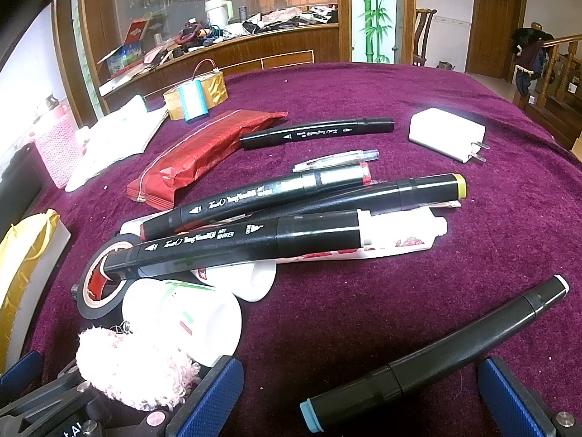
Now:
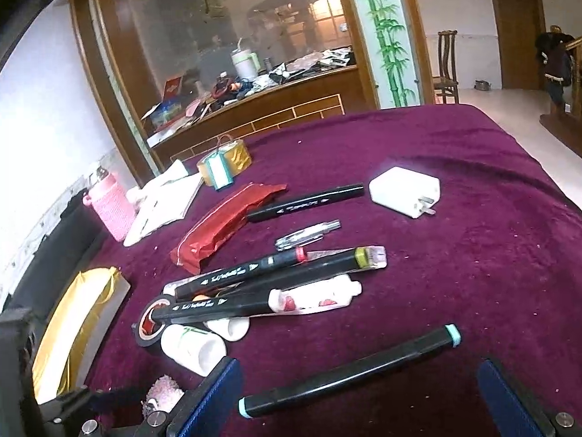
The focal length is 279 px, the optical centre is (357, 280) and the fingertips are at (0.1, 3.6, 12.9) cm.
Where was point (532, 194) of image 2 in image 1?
[563, 163]
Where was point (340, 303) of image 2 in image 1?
[426, 243]
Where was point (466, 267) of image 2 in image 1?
[535, 220]
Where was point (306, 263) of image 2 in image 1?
[375, 186]
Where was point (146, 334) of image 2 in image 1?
[95, 300]
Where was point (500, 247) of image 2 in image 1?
[554, 206]
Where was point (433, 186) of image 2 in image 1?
[481, 133]
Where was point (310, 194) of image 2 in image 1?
[328, 122]
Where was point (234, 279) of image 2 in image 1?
[246, 206]
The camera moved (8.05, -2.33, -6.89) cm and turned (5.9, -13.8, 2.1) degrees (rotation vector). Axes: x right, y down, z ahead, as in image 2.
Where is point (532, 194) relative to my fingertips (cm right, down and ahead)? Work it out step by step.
Match in image 1: (563, 163)
Lens distortion: too large to triangulate
Depth by eye: about 24.1 cm
Right of the camera: about 18.3 cm
Down from the camera: about -8.9 cm
From the fingertips = (right, down, depth) - fingertips = (18.3, -8.9, 24.1) - (0.1, 3.6, 12.9) = (18.2, -12.5, 11.2) cm
Would closing now pinch that exact spot? no
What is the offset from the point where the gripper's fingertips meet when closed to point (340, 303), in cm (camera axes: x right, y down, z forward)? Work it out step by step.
Match in image 1: (426, 243)
Lens distortion: small
With the camera's turn undone = (426, 243) rotated by (-5.9, 13.8, -2.1) degrees = (501, 266)
Shift in x = 501 - 340 = 161 px
Pixels from centre = 501 - 357 = 144 px
Depth = (focal length * move right - pixels from centre * move ahead) / shift = (279 * 8.05 - 144 * (-6.89)) / 161 = (2245.95 - (-992.16)) / 161 = 3238.11 / 161 = 20.1 cm
Right of the camera = (x - centre x) * depth / focal length = (340 - 357) * 20.1 / 279 = -1.2 cm
Down from the camera = (y - centre y) * depth / focal length = (303 - 280) * 20.1 / 279 = 1.7 cm
From the fingertips = (right, down, depth) - fingertips = (-1.2, 1.7, 20.1) - (0.1, 3.6, 12.9) = (-1.3, -1.9, 7.2) cm
Would closing now pinch that exact spot? no
